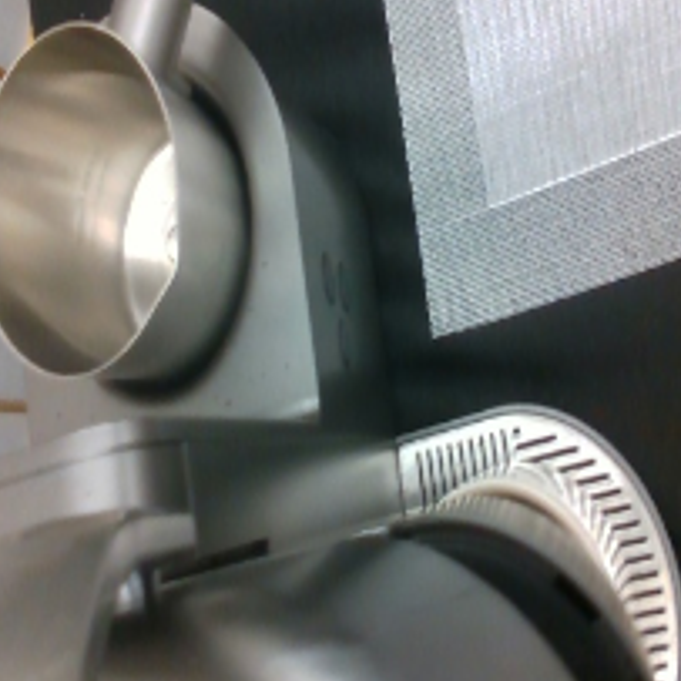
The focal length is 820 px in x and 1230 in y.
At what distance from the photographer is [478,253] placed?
453 mm

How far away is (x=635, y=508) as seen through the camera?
397 millimetres

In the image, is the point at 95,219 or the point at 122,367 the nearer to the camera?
the point at 122,367

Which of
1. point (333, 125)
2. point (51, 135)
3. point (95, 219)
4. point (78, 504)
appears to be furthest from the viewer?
point (333, 125)

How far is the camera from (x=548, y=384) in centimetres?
43.6

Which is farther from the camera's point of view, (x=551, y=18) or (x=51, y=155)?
(x=551, y=18)

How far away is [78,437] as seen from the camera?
21.2 centimetres

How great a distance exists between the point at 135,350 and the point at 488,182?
0.225m

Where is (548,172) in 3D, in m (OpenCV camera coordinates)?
(0.113, -0.061, 0.445)

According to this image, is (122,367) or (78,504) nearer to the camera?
(78,504)

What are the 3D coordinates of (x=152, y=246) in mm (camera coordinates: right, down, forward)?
(-88, -30, 391)

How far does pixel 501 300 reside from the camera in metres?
0.448

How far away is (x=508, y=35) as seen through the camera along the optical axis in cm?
45.7

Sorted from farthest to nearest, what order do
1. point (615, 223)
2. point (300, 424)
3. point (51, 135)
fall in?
1. point (615, 223)
2. point (51, 135)
3. point (300, 424)

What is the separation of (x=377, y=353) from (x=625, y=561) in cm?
14.2

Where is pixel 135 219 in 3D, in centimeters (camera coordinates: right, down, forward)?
(-9.6, -3.8, 39.1)

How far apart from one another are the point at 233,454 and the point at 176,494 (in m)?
0.036

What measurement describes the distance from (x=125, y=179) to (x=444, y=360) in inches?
7.08

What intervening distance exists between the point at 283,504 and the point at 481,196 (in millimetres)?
215

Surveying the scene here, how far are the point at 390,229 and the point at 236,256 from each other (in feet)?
0.470

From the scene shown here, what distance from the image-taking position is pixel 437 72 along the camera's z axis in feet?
1.535

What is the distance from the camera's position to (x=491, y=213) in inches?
17.83

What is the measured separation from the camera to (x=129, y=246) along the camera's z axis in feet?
1.278
